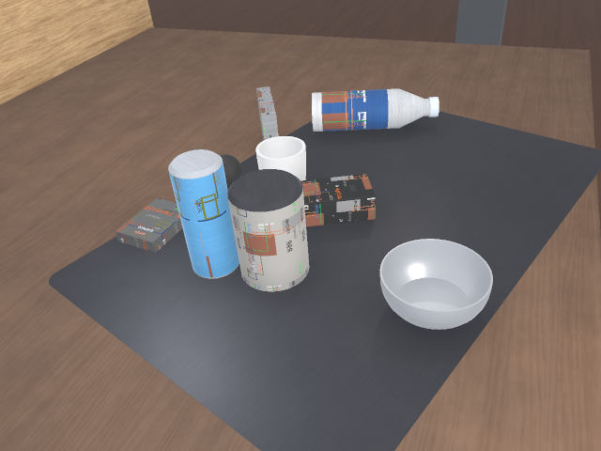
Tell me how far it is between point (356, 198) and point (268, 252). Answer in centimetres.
Roughly 15.6 cm

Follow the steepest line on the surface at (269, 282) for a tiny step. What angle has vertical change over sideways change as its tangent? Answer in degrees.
Roughly 90°

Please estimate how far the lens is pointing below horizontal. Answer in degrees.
Roughly 36°

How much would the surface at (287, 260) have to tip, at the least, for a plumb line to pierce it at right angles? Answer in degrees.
Roughly 90°

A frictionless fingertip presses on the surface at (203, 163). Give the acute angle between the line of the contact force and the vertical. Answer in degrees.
Roughly 1°

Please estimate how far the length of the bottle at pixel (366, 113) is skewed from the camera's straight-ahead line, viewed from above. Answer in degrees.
Roughly 84°

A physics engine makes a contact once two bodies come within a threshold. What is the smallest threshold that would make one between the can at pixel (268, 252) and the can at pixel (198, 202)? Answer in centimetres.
Roughly 0.5 cm

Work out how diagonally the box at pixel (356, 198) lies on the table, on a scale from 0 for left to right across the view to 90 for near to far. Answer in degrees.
Roughly 5°

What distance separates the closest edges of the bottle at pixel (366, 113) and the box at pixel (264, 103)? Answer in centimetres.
Roughly 5.6 cm

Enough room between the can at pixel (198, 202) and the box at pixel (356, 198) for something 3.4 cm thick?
Yep

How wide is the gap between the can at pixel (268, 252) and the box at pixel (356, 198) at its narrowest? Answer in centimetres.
Roughly 3.8 cm

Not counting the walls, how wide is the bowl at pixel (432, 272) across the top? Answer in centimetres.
Roughly 9.9 cm

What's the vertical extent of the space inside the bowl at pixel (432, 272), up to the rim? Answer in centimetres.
Roughly 3.7 cm

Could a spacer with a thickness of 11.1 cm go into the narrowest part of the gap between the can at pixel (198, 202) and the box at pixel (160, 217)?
Nope

